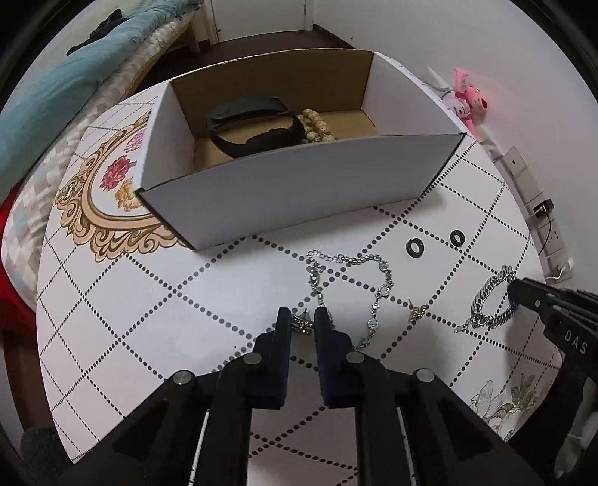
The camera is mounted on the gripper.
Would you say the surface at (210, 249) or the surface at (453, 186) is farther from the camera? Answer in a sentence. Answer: The farther one is the surface at (453, 186).
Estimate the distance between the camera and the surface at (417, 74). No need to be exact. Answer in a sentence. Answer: The camera is 69 cm from the surface at (417, 74).
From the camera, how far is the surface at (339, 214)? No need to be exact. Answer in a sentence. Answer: It's about 16 cm away.
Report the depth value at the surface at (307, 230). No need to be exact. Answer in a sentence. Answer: It's roughly 15 cm from the lens.
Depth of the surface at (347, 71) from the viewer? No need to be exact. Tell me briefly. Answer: Close to 15 cm.
